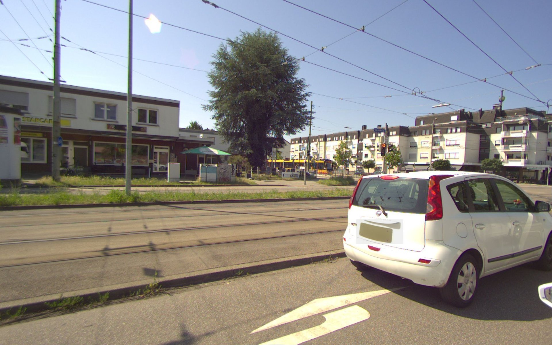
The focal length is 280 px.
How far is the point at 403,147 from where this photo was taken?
2886 inches

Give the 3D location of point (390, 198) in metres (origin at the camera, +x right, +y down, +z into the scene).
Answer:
(1.63, 0.33, 4.11)

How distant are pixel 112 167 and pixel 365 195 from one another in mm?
27183

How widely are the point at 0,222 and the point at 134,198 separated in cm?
354

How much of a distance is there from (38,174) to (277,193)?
1860cm

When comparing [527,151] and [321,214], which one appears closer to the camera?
[321,214]

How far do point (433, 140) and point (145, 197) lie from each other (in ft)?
237

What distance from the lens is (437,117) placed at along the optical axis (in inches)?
2734

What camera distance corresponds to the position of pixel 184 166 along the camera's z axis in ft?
99.3

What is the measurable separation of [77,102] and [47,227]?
21.2 metres

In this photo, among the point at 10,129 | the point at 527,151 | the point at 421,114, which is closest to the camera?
the point at 10,129

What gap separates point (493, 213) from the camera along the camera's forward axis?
370cm

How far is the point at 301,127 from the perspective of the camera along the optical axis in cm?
4143

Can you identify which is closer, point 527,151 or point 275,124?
point 275,124

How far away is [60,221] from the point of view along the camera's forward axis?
21.8ft

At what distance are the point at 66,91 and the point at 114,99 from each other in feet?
10.8

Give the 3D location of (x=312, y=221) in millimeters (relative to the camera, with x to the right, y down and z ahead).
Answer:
(955, 1247, 7784)

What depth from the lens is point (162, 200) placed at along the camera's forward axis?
9956 mm

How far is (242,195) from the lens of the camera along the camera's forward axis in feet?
39.5

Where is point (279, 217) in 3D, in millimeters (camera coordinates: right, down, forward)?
(34, 1194, 8198)

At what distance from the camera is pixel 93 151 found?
29.1 metres

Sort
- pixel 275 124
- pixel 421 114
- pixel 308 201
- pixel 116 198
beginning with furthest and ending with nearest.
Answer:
pixel 421 114
pixel 275 124
pixel 308 201
pixel 116 198

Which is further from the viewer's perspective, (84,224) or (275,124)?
(275,124)
